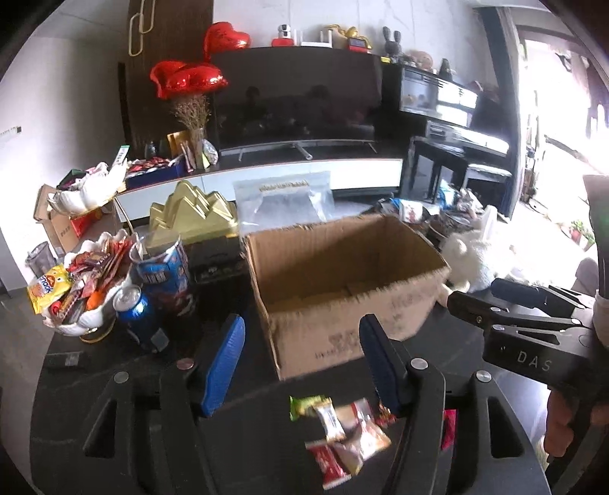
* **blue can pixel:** <133, 308>
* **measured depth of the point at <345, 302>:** 21.4 centimetres
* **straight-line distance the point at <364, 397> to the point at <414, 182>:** 220.8 centimetres
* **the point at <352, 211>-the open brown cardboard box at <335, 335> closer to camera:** The open brown cardboard box at <335, 335>
